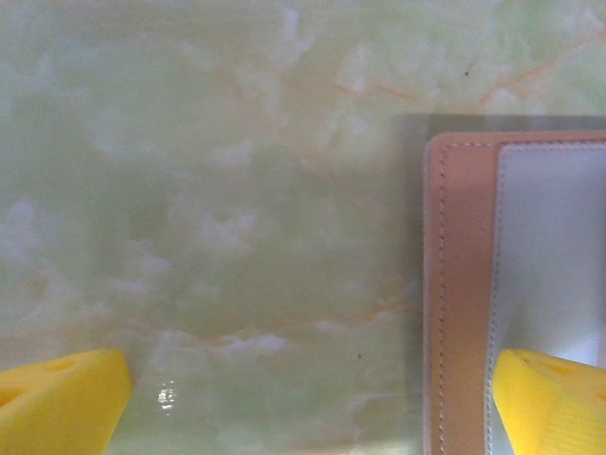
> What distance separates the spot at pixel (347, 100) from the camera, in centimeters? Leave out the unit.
9.5
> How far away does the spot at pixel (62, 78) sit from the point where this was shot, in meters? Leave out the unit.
0.088
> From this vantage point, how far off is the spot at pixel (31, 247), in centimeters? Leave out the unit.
9.0
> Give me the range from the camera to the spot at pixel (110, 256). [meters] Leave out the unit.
0.092
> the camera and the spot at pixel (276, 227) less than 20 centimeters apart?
yes
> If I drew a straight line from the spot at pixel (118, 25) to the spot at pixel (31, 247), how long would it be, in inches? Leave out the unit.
2.3
